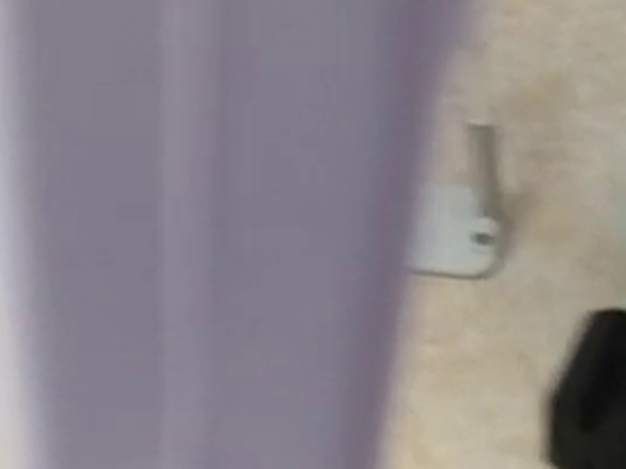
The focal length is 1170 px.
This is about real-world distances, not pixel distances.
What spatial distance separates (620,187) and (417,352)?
0.166 metres

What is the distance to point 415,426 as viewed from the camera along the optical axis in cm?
54.0

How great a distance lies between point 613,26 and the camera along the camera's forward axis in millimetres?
769

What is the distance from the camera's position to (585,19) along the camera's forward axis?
77.7 cm

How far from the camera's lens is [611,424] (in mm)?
218

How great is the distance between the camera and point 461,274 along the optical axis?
1.975 ft

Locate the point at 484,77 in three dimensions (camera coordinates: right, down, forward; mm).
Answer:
(108, -99, 736)

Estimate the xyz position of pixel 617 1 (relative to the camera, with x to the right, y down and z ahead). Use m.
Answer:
(0.208, -0.159, 0.791)

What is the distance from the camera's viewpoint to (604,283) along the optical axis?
598mm

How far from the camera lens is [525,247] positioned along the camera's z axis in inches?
24.45

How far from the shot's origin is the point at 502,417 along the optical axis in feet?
1.771

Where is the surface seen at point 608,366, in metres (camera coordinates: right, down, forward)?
(0.055, 0.024, 0.215)

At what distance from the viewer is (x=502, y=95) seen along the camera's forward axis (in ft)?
2.368
